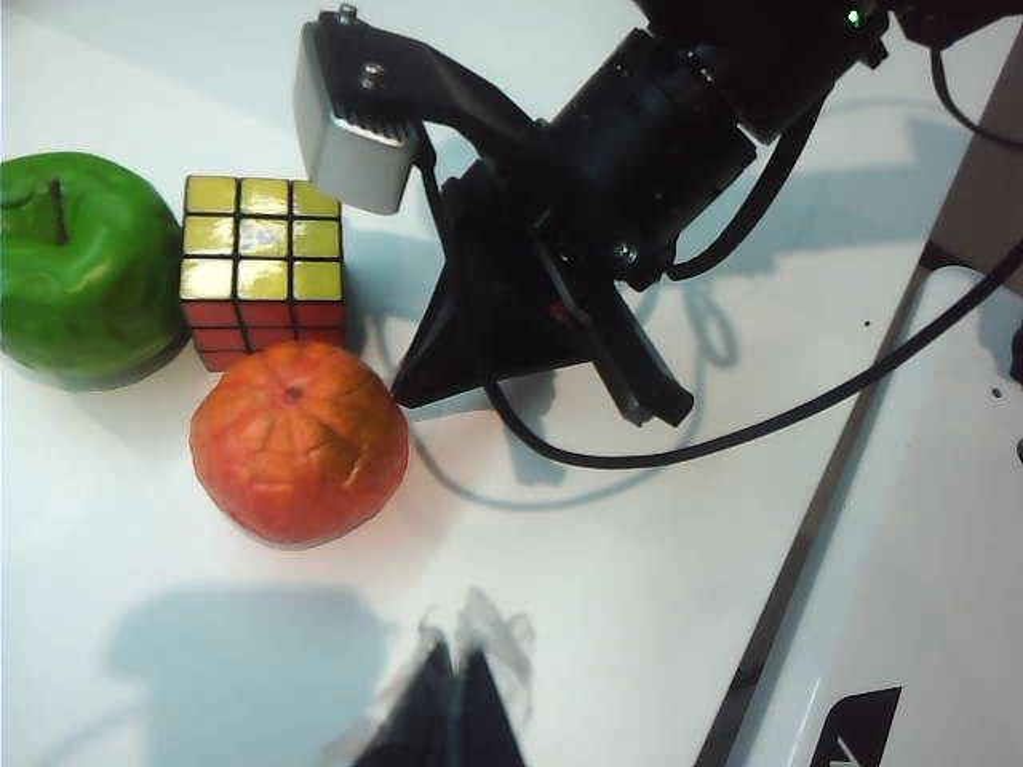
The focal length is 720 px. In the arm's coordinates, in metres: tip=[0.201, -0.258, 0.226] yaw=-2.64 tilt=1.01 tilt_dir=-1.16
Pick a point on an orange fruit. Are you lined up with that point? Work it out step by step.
Orange fruit: pixel (299, 432)
Spot straight below the gripper: (418, 744)
Offset right in the image ~ -0.048 m
Offset up in the image ~ 0.088 m
Image right, in the arm's axes = (cos(yaw), sin(yaw)) = (cos(-2.64), sin(-2.64)) = (-0.877, -0.481)
Image up, in the arm's axes = (-sin(yaw), cos(yaw)) = (0.481, -0.877)
Move = offset right * image right + offset up * image up = -0.048 * (-0.877, -0.481) + 0.088 * (0.481, -0.877) = (0.084, -0.054) m
New position = tip + move = (0.201, -0.258) + (0.084, -0.054) = (0.285, -0.312) m
Distance to move = sqrt(0.084**2 + (-0.054)**2) = 0.100 m
Lined up (within 0.02 m)? 0.100 >= 0.02, so no
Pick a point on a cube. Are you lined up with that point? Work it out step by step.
Cube: pixel (261, 243)
Spot straight below the gripper: (418, 744)
Offset right in the image ~ -0.074 m
Offset up in the image ~ 0.164 m
Image right, in the arm's axes = (cos(yaw), sin(yaw)) = (cos(-2.64), sin(-2.64)) = (-0.877, -0.481)
Image up, in the arm's axes = (-sin(yaw), cos(yaw)) = (0.481, -0.877)
Move = offset right * image right + offset up * image up = -0.074 * (-0.877, -0.481) + 0.164 * (0.481, -0.877) = (0.144, -0.108) m
New position = tip + move = (0.201, -0.258) + (0.144, -0.108) = (0.345, -0.366) m
Distance to move = sqrt(0.144**2 + (-0.108)**2) = 0.180 m
Lined up (within 0.02 m)? 0.180 >= 0.02, so no
